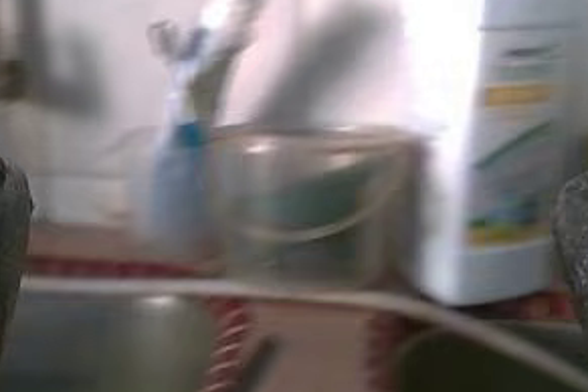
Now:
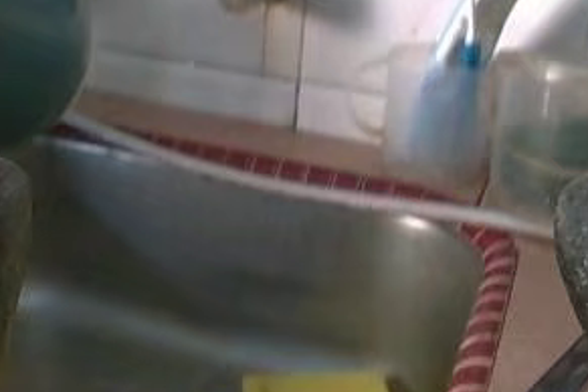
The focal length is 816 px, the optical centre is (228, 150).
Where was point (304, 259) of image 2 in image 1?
[62, 353]
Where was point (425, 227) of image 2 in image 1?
[170, 304]
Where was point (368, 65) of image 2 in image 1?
[109, 151]
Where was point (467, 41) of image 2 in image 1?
[188, 121]
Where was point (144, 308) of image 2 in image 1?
out of view
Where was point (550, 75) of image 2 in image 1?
[253, 148]
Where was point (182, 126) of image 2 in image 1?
out of view
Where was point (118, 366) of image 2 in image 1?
out of view
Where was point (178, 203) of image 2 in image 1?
out of view
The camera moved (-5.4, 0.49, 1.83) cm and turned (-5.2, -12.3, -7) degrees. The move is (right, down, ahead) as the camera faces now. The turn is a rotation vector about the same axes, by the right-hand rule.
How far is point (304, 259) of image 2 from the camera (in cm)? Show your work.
Same point in image 1: (62, 353)
Lens distortion: small
Corrected for the turn = (62, 353) rotated by (5.2, 12.3, 7) degrees = (222, 262)
Parallax in x = 222 − 304 = -82 px
Pixels from centre = 222 − 228 = -6 px
Depth = (focal length × move right − pixels from centre × move ahead) / parallax = (816 × (-5.4) − (-6) × 1.83) / (-82) = (-4406.4 − (-10.98)) / (-82) = -4395.42 / (-82) = 53.6 cm
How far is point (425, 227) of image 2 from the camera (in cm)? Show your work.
Same point in image 1: (170, 304)
Lens distortion: small
Corrected for the turn = (170, 304) rotated by (5.2, 12.3, 7) degrees = (332, 232)
Parallax in x = 332 − 425 = -93 px
Pixels from centre = 332 − 228 = 104 px
Depth = (focal length × move right − pixels from centre × move ahead) / parallax = (816 × (-5.4) − 104 × 1.83) / (-93) = (-4406.4 − 190.32) / (-93) = -4596.72 / (-93) = 49.4 cm
